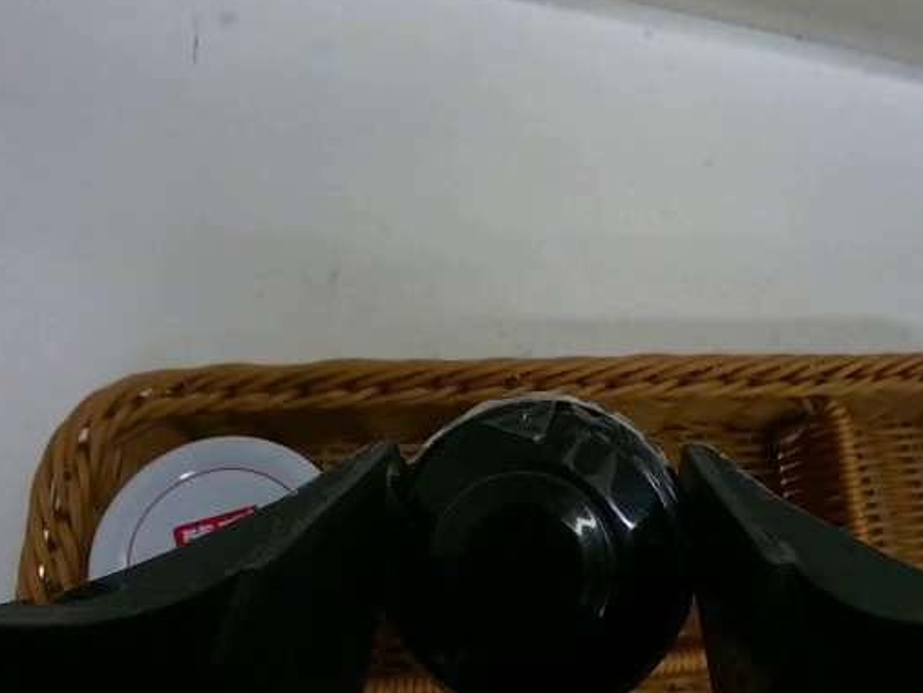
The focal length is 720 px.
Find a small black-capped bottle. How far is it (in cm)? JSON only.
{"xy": [536, 576], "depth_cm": 10.5}
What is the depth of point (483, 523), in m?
0.108
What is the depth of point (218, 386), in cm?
23.1
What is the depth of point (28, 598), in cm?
20.4
